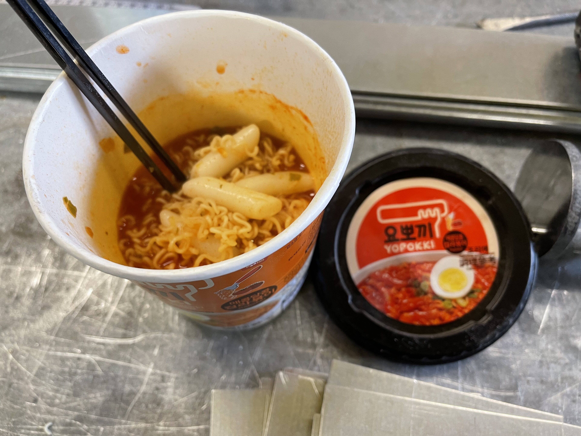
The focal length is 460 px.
Side to side, the width of the black plastic lid at column 449, row 244 is about 9 centimetres.
From the lens, the black plastic lid at column 449, row 244 is about 19 centimetres away.
